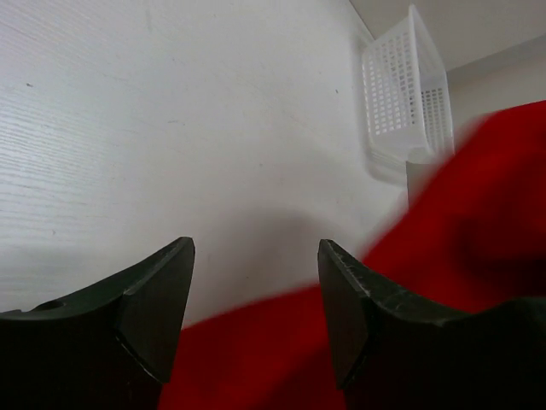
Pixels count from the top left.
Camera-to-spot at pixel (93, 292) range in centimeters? ~8 cm
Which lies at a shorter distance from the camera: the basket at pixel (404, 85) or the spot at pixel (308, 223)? The spot at pixel (308, 223)
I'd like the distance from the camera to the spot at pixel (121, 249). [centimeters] ~22 cm
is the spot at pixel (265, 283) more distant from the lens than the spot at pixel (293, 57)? No
